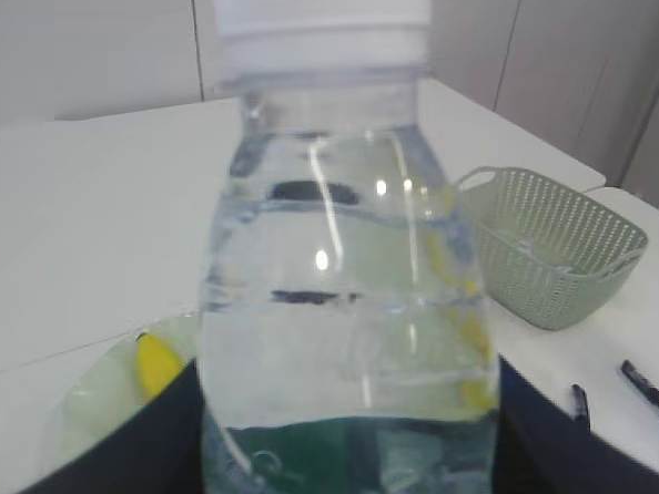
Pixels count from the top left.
What is the true 3D distance from the point at (292, 34) to the point at (502, 345), in centimetres? Return JSON.
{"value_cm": 53.2}
Need depth of the point at (502, 345) from the camera. Measure in centimetres. Return JSON.
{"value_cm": 59.0}
What's the distance from my viewpoint to the point at (128, 76), in centimetres? Return JSON.
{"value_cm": 98.7}
From the point at (573, 166), how far is the point at (128, 76), in centimetres? Return JSON.
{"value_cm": 79.3}
